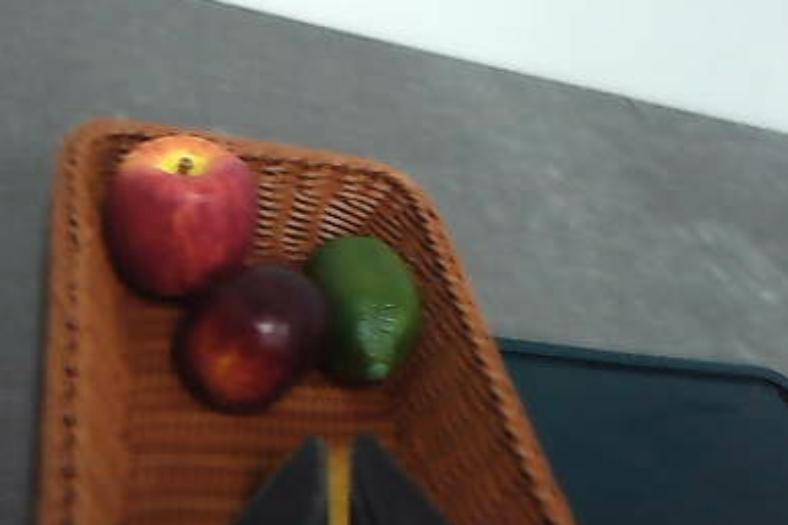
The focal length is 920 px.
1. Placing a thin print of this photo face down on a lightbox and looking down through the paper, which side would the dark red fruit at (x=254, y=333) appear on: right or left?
right
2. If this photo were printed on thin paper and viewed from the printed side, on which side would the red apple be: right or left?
left
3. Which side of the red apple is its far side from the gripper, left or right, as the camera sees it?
left
